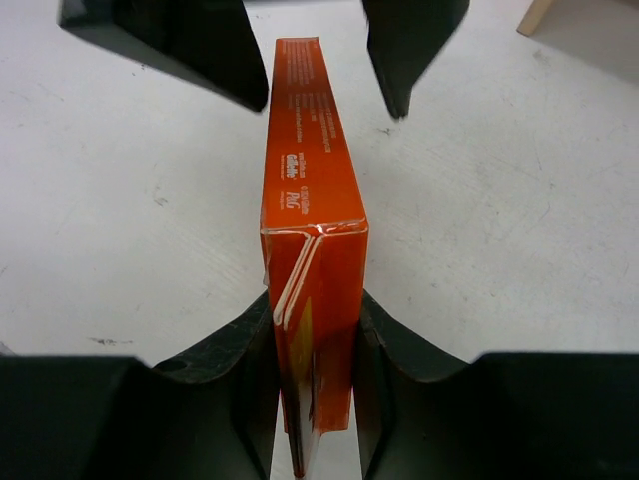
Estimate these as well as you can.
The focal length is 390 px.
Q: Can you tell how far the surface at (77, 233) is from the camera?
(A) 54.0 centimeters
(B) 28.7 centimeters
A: (B)
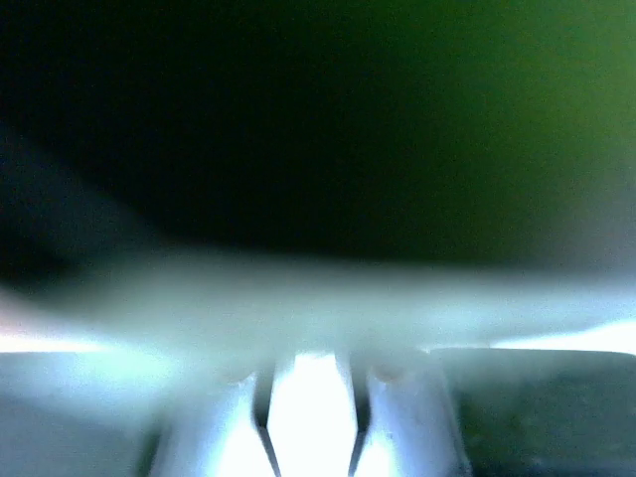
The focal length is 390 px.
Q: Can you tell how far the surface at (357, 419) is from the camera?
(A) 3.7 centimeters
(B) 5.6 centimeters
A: (B)
